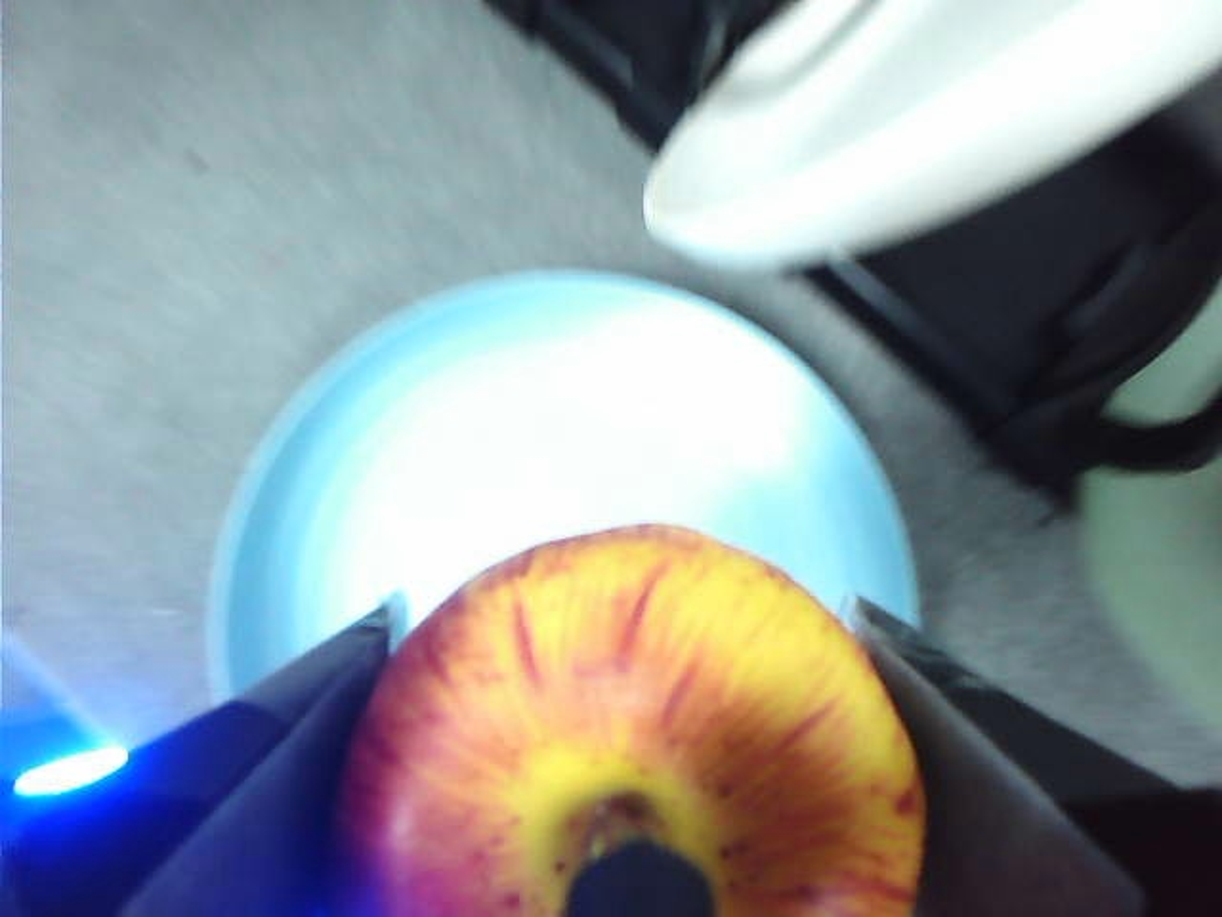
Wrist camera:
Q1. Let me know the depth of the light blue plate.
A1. Approx. 10.6 in

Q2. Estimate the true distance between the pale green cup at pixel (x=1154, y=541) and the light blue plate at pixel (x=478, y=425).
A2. Approx. 8.3 in

